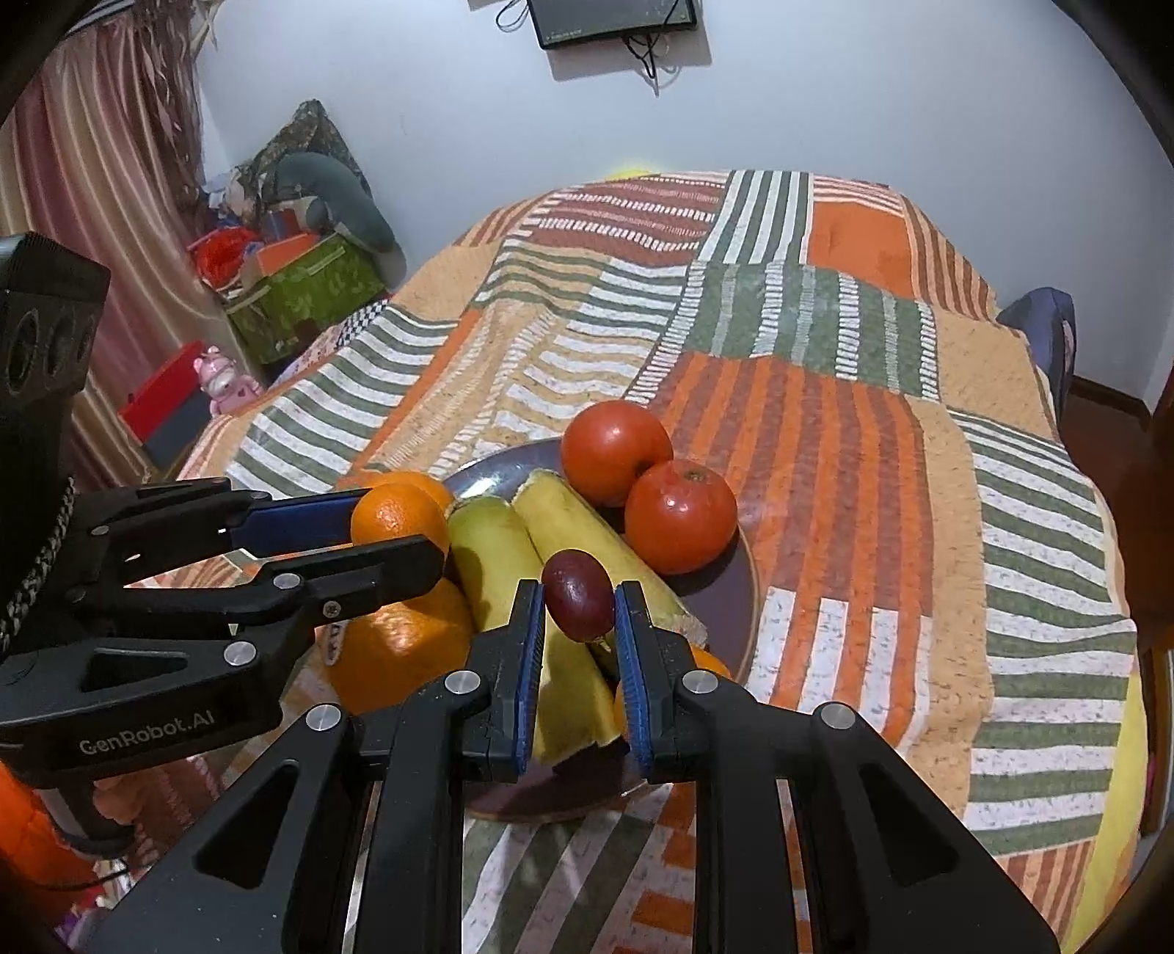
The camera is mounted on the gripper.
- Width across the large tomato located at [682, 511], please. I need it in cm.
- Probably around 4.5 cm.
